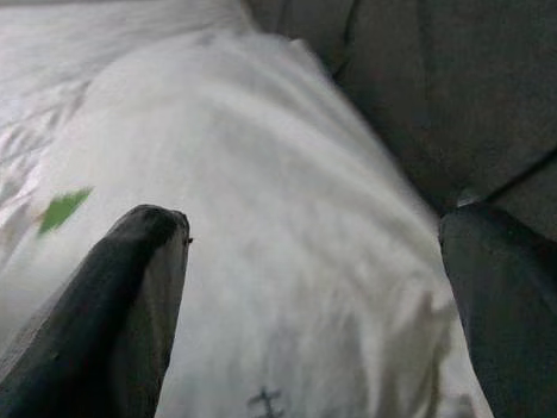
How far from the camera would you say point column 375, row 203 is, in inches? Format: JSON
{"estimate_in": 11.9}

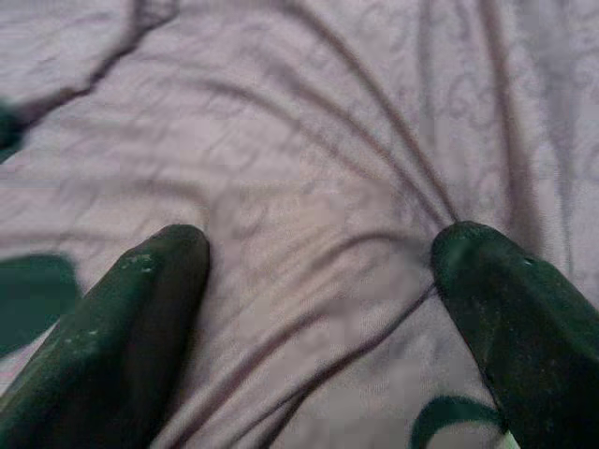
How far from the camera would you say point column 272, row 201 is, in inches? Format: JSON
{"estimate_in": 4.0}

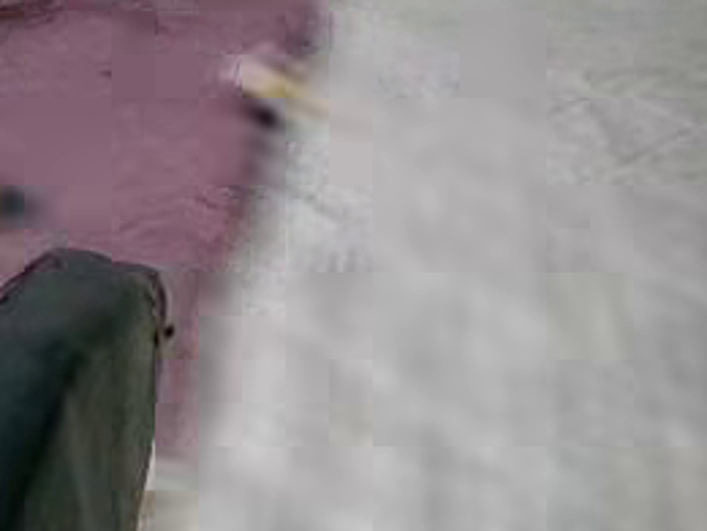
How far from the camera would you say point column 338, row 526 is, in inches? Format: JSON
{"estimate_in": 22.9}

